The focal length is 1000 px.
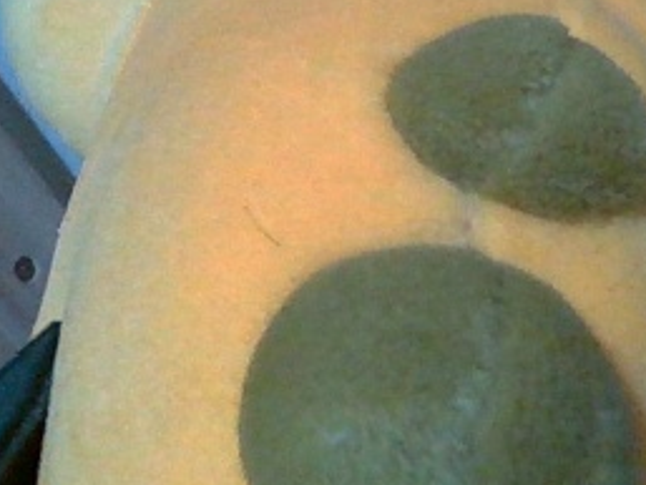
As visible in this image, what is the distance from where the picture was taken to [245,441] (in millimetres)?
65

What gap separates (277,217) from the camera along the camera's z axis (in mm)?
70

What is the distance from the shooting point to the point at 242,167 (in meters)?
0.07

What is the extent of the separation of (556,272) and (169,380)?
27 mm

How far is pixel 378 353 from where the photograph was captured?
0.06 meters

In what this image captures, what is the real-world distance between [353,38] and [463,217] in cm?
1.9

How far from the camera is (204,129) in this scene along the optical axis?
0.252ft

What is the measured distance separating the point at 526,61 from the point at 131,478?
0.04 meters

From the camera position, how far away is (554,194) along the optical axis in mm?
68

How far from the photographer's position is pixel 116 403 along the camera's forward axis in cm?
7.2

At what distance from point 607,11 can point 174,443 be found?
0.170ft

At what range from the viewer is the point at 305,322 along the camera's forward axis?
6.6 centimetres

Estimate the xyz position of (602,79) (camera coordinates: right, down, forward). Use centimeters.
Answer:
(1.9, -1.1, 6.8)

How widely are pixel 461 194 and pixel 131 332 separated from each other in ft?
0.08

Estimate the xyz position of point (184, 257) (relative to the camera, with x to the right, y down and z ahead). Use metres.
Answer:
(-0.010, 0.001, 0.072)

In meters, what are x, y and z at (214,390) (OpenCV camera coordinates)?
(-0.007, 0.010, 0.068)

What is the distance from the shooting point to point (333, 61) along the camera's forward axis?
0.251 feet
